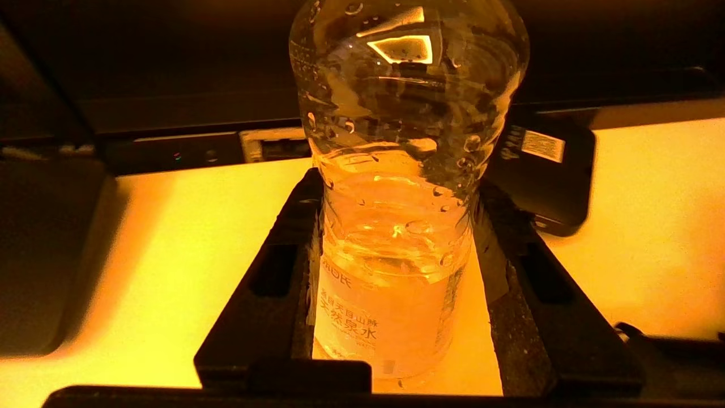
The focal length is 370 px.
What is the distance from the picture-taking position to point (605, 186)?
250 mm

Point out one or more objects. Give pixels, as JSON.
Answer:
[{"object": "clear water bottle", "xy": [396, 199]}]
